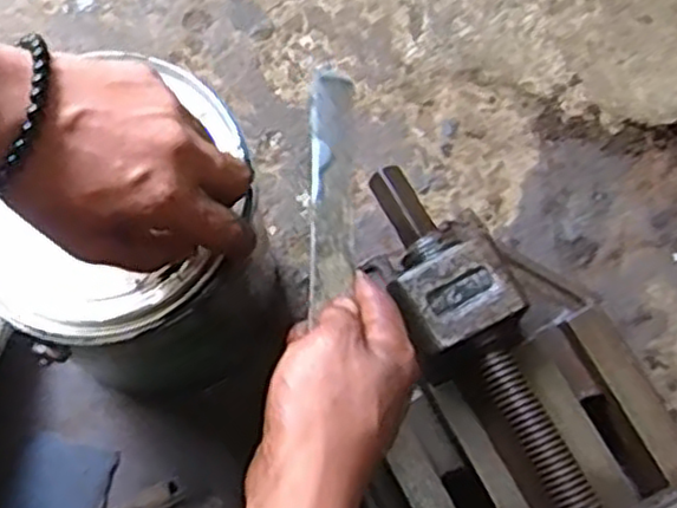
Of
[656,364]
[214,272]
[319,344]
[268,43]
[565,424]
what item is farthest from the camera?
[268,43]

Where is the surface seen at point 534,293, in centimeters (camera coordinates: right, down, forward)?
(14.3, 2.9, 61.1)

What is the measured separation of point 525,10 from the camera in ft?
2.363

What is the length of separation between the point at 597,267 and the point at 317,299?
1.109 ft

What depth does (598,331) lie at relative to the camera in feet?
1.857

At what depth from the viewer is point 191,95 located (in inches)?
17.09

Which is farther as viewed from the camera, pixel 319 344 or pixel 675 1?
pixel 675 1

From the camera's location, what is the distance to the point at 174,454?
58.3 cm

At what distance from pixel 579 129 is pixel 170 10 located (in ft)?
1.202

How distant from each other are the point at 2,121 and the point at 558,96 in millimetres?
504

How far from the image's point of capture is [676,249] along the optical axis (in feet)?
2.225

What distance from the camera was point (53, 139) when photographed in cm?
32.7

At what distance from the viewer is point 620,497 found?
0.529 metres

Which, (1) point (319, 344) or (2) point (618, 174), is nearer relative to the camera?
(1) point (319, 344)

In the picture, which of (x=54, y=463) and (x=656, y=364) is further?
(x=656, y=364)

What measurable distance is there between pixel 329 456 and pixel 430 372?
0.743 ft

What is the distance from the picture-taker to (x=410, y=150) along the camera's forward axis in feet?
2.258

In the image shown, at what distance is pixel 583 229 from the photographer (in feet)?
2.222

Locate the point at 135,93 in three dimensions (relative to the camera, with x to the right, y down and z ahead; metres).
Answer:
(-0.088, -0.069, 0.352)

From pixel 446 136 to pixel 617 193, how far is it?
0.484ft

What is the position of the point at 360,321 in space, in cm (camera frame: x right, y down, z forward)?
(1.1, 3.3, 39.7)

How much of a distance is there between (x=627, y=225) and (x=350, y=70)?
0.863 ft

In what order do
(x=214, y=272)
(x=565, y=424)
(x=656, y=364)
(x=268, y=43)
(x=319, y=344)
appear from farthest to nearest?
(x=268, y=43) → (x=656, y=364) → (x=565, y=424) → (x=214, y=272) → (x=319, y=344)
